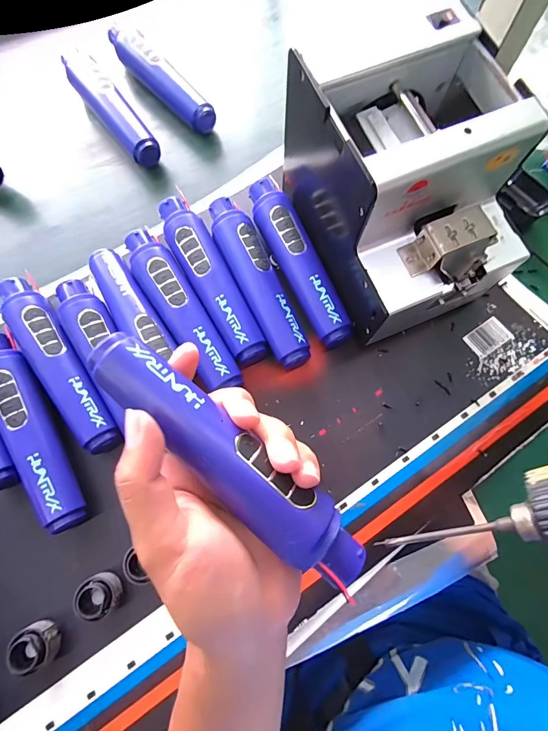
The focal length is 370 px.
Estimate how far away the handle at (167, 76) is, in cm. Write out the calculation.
Endpoints: (111, 28), (212, 132)
Actual size: about 16.4 cm
Size in pixels = sqrt((212 - 111)^2 + (132 - 28)^2) = 145 px
Distance = focal length * actual size / size in pixels = 370 * 16.4 / 145 = 41.8 cm
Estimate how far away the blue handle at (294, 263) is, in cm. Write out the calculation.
Endpoints: (257, 181), (341, 343)
Actual size: about 17.1 cm
Size in pixels = sqrt((341 - 257)^2 + (343 - 181)^2) = 182 px
Distance = focal length * actual size / size in pixels = 370 * 17.1 / 182 = 34.8 cm
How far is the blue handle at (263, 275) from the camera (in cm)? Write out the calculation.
Endpoints: (216, 199), (301, 365)
Actual size: about 17.2 cm
Size in pixels = sqrt((301 - 216)^2 + (365 - 199)^2) = 186 px
Distance = focal length * actual size / size in pixels = 370 * 17.2 / 186 = 34.2 cm
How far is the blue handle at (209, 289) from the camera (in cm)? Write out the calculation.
Endpoints: (167, 198), (261, 360)
Actual size: about 17.3 cm
Size in pixels = sqrt((261 - 167)^2 + (360 - 198)^2) = 187 px
Distance = focal length * actual size / size in pixels = 370 * 17.3 / 187 = 34.2 cm
